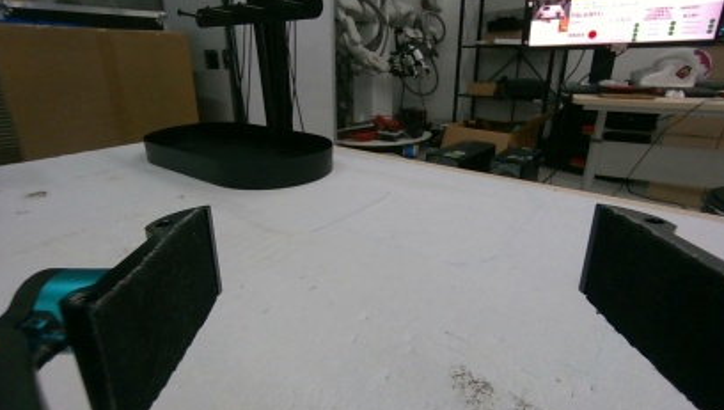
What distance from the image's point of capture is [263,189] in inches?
16.00

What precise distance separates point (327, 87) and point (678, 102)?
1.949m

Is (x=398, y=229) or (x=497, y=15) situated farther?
(x=497, y=15)

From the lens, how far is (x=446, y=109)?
3614 mm

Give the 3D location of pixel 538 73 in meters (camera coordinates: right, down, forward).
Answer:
(1.353, -1.009, 2.962)

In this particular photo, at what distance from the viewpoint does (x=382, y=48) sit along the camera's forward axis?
9.860 feet

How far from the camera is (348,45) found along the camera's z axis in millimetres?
2923

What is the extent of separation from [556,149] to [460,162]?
1269 mm

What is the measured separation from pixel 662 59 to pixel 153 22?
2356mm

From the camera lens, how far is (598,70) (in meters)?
1.540

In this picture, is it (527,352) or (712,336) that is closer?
(712,336)

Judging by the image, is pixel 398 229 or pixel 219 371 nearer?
pixel 219 371

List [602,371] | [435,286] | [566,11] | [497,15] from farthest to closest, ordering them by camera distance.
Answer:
[497,15]
[566,11]
[435,286]
[602,371]

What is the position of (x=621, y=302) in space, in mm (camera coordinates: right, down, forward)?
(56, 21, 82)

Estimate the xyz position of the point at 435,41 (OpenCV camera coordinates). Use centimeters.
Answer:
(63.9, -142.0, 335.2)

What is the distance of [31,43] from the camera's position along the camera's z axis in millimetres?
1489

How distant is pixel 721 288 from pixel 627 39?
1.721 meters

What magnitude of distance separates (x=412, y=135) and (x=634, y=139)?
1.929m

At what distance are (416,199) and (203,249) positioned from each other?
1.000ft

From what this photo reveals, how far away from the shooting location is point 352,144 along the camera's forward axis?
10.269ft

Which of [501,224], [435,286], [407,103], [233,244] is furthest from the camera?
[407,103]

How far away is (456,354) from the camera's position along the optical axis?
185 mm

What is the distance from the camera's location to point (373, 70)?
10.077 feet
